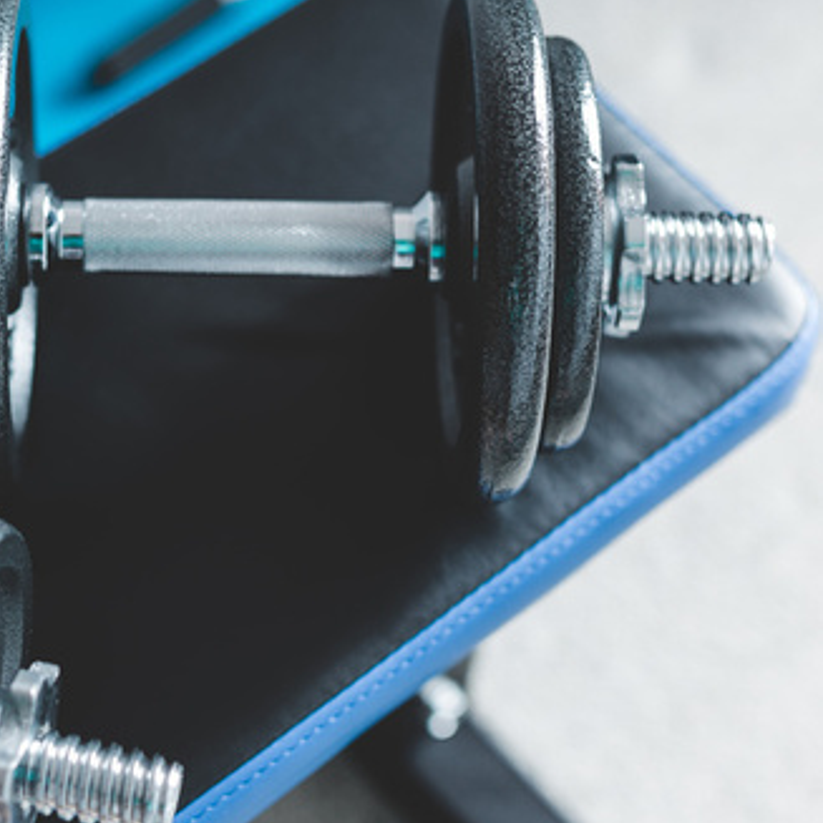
| the knurled dumbbell handle at 232,235 estimated length | 127 mm |
| the second dumbbell at 464,240 camera range | 896 mm |
